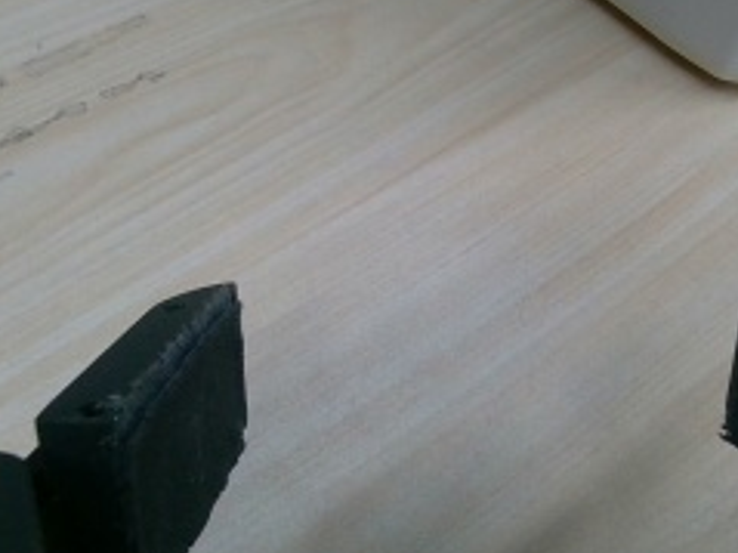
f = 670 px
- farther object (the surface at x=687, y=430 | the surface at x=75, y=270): the surface at x=75, y=270
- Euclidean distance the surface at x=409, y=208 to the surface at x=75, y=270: 82 mm
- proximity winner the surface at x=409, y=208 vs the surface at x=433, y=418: the surface at x=433, y=418
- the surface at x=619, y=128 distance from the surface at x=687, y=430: 86 mm
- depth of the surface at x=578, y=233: 161 mm
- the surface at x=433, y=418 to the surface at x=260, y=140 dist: 91 mm
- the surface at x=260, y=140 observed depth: 185 mm
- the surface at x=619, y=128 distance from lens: 178 mm
